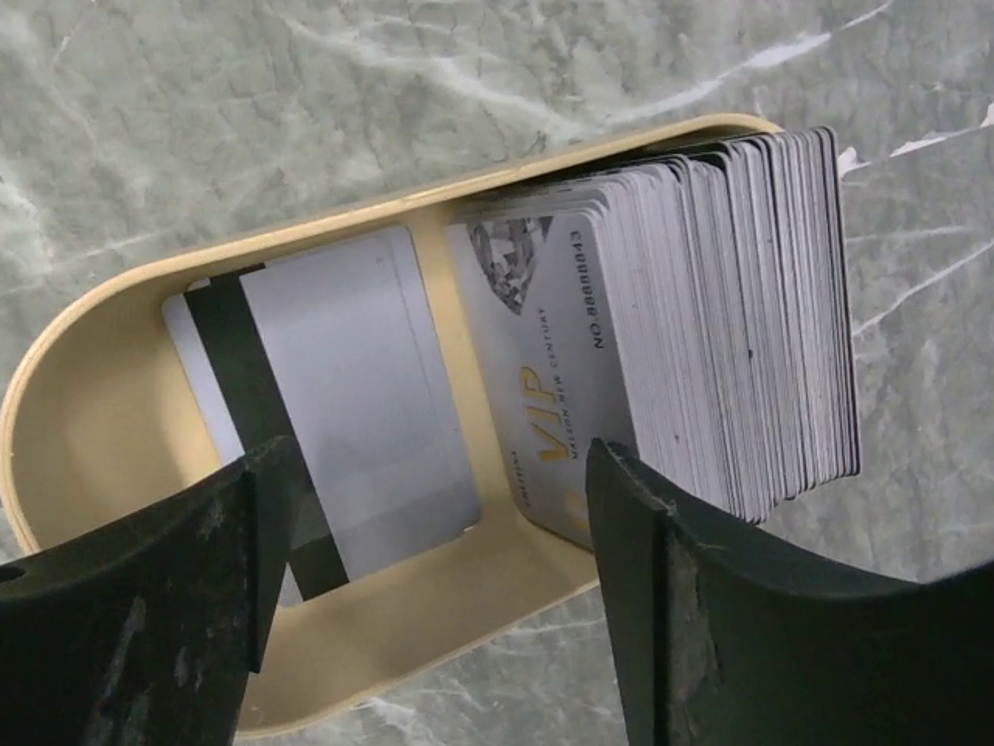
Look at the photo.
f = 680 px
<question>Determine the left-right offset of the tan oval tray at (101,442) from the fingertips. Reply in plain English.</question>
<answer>For the fingers to line up with the tan oval tray at (101,442), the hand should shift 78 millimeters left.</answer>
